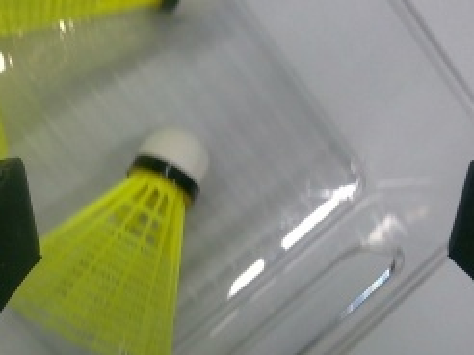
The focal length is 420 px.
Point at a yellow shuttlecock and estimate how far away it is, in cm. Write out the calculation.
Position in the image: (124, 267)
Opposite edges: (85, 346), (190, 136)
Size in the image = sqrt((190 - 85)**2 + (346 - 136)**2) = 235 px
Real size ~ 8.0 cm
Depth = focal length * real size / size in the image = 420 * 8.0 / 235 = 14.3 cm
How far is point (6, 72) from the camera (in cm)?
16.0
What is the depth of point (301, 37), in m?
0.181
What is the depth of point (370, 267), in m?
0.190
